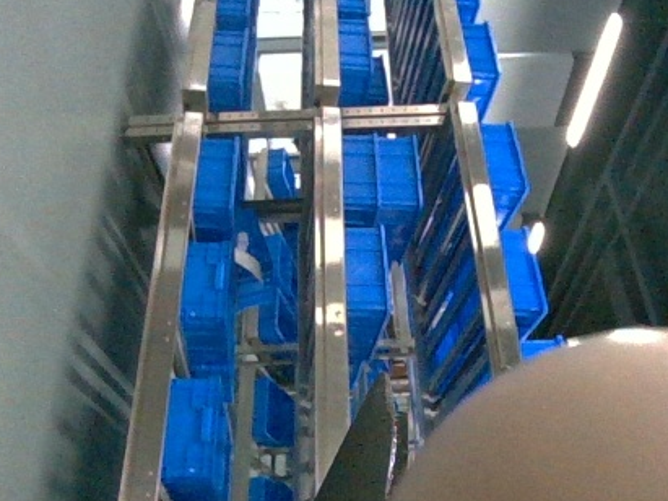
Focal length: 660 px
The picture puts the surface at (x=559, y=443) at a depth of 6.8 centimeters.
From where the picture was taken, the surface at (x=546, y=358) is about 8.0 centimeters away.
Seen from the camera, the surface at (x=662, y=381) lies at a depth of 6.9 centimeters.
Measured point to point, the surface at (x=439, y=500) and the surface at (x=559, y=443) are 1.5 centimeters apart.
The camera sees the surface at (x=641, y=488) at a depth of 6.2 centimeters.
The surface at (x=571, y=402) is at a depth of 7.1 centimeters.
The depth at the surface at (x=439, y=500) is 7.2 centimeters.
